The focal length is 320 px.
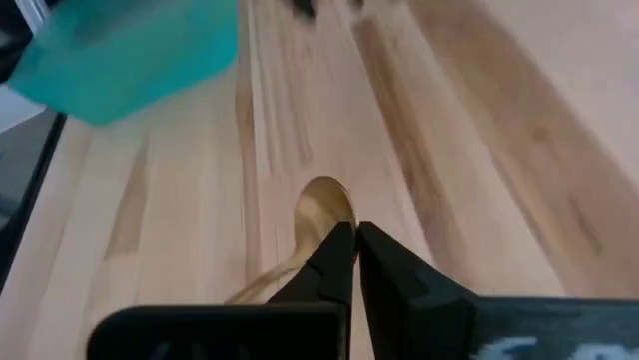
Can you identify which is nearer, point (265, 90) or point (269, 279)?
point (269, 279)

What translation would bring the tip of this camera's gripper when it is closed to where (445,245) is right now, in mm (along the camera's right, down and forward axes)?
(45, 12, 41)

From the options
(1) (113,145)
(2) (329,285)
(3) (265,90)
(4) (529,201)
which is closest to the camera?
(2) (329,285)

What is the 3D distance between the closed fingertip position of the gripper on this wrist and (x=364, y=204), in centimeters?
6.7

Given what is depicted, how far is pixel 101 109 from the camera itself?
0.295m

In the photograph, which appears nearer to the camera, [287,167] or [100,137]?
[287,167]

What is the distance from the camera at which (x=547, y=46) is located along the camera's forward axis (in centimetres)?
18.0

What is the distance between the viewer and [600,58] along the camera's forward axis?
0.546 ft

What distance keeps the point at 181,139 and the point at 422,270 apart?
23.9cm

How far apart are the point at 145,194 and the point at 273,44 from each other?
15.9 centimetres

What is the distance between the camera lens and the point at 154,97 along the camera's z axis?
0.291 metres

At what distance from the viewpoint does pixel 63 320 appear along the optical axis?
0.213 meters

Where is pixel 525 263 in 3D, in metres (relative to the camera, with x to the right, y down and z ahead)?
(0.084, 0.035, 0.136)

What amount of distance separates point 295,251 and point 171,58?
19.0 centimetres

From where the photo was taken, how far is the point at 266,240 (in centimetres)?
18.6

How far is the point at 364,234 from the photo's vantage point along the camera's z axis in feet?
0.300

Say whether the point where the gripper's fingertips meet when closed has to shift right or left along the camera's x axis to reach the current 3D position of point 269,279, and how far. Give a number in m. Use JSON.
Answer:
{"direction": "left", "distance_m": 0.041}

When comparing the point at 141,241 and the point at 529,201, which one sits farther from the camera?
the point at 141,241

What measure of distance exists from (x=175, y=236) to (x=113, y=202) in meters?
0.081

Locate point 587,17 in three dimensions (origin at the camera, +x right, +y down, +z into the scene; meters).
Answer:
(0.147, -0.091, 0.180)

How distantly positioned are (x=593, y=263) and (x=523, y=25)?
0.468 feet

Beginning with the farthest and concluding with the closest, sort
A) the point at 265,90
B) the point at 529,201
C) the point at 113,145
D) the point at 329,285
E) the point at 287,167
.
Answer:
the point at 113,145 → the point at 265,90 → the point at 287,167 → the point at 529,201 → the point at 329,285

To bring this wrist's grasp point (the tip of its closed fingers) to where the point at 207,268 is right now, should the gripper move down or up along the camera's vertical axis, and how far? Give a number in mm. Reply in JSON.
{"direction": "down", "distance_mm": 34}

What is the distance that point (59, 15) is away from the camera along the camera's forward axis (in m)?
0.324

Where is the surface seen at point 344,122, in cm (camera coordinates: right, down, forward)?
(1.2, -3.7, 20.7)

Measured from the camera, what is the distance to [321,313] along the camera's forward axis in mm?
35

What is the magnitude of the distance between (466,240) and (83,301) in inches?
9.56
